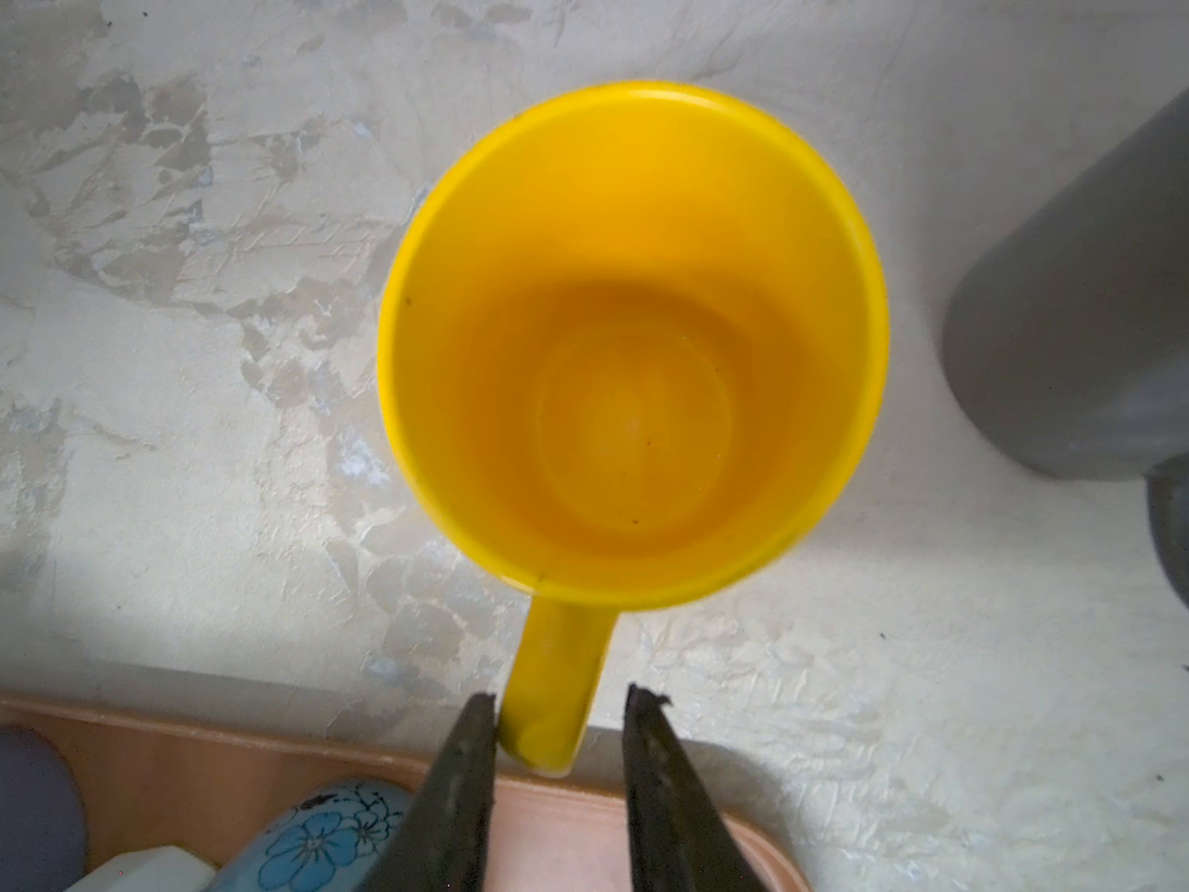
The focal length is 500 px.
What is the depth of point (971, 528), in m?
0.15
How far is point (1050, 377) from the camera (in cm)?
12.3
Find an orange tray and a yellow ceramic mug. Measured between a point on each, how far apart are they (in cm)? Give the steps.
Orange tray: at (176, 782), depth ≈ 18.7 cm
Yellow ceramic mug: at (671, 385), depth ≈ 15.9 cm
Gap in the image plane ≈ 22.4 cm
Depth gap = 18.7 − 15.9 = 2.8 cm
Straight-line distance = √(gap in the image plane² + depth gap²) = √(22.4² + 2.8²) = 22.6 cm
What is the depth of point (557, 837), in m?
0.16
